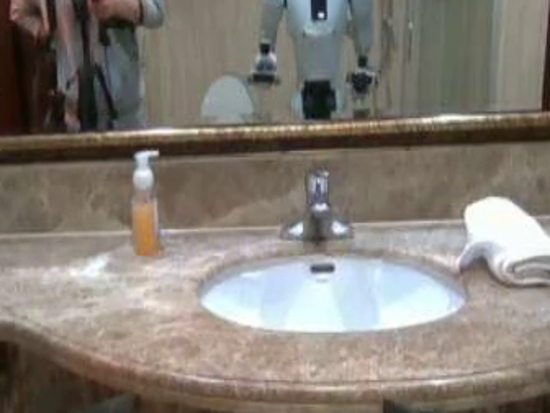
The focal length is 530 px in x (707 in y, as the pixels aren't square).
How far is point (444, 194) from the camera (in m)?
1.128
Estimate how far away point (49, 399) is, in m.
0.854
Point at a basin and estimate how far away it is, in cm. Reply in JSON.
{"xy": [331, 292], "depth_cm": 102.9}
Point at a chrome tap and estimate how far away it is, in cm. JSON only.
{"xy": [315, 205], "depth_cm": 103.2}
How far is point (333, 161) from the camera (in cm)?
113.3
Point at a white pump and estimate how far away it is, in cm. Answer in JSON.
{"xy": [144, 177], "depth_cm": 106.0}
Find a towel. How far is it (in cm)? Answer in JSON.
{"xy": [513, 243], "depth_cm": 85.1}
